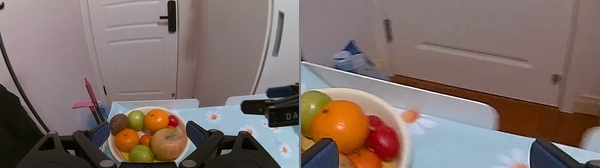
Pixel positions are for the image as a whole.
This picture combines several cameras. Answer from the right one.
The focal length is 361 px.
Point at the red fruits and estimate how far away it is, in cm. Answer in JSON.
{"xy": [384, 141], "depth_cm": 35.3}
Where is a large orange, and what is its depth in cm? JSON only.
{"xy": [340, 126], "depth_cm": 33.2}
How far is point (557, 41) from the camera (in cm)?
127.3
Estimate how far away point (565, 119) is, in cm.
140.4
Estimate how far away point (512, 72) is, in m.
1.435
